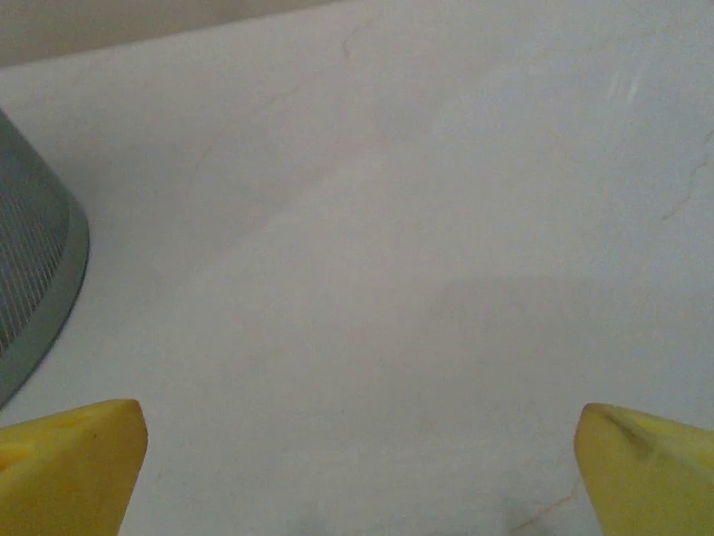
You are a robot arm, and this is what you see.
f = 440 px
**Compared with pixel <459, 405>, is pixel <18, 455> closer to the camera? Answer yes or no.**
Yes.

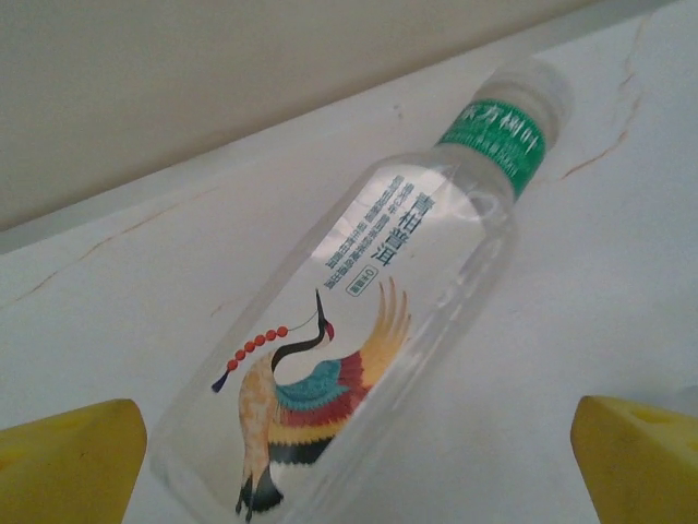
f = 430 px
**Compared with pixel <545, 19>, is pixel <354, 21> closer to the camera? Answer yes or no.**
Yes.

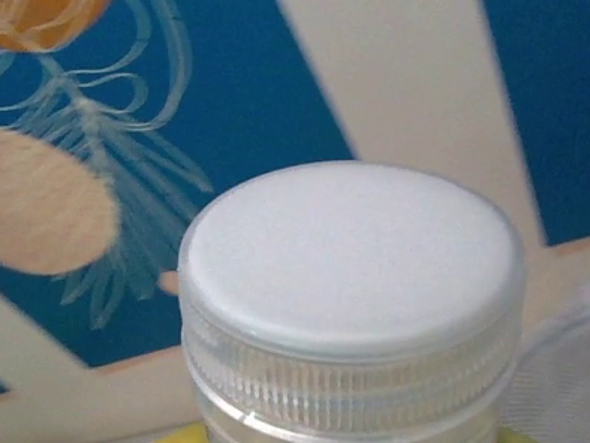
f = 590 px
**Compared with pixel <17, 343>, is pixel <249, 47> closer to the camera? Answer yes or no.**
Yes.

